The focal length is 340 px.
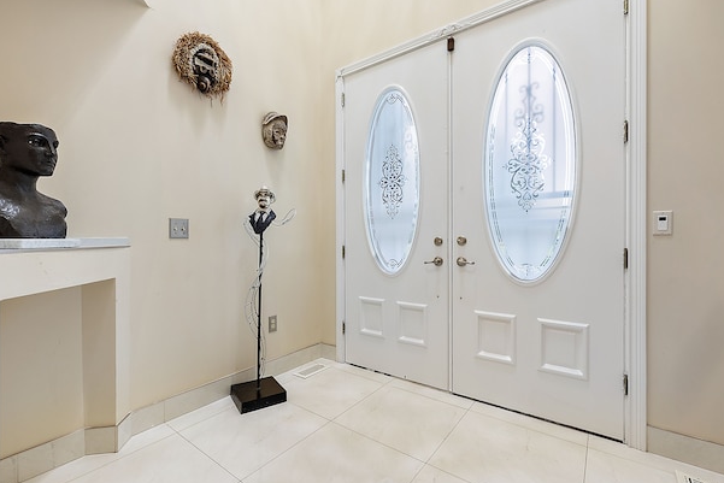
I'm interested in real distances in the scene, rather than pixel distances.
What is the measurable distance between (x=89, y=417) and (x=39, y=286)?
2.69ft

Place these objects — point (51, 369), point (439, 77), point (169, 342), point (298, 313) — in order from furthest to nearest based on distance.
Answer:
1. point (298, 313)
2. point (439, 77)
3. point (169, 342)
4. point (51, 369)

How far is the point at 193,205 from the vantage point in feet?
6.69

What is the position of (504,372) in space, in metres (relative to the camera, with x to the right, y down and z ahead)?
(0.86, 0.80, 2.08)

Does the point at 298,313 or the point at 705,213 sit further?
the point at 298,313

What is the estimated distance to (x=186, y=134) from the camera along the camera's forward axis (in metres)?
2.00

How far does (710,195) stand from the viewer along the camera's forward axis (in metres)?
1.56

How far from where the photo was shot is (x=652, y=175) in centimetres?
168

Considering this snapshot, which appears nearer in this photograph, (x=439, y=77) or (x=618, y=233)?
(x=618, y=233)

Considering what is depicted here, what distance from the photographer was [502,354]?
209 centimetres

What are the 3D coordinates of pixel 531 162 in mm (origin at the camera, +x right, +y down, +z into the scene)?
(988, -463, 2006)

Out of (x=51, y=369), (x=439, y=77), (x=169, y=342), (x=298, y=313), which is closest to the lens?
(x=51, y=369)

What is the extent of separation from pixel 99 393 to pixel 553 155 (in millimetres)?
2673

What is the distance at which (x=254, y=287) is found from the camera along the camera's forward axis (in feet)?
7.78

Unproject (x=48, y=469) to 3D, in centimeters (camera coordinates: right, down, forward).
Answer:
(-141, 103, 148)

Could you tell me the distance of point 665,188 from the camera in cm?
165

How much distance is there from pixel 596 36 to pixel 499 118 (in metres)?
0.58

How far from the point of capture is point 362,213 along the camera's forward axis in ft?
8.80

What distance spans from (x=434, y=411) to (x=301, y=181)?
1923 millimetres

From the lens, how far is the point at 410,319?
246 cm

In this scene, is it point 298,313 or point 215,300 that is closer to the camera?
point 215,300

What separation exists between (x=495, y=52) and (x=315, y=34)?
1561 millimetres

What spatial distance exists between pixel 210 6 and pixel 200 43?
32cm
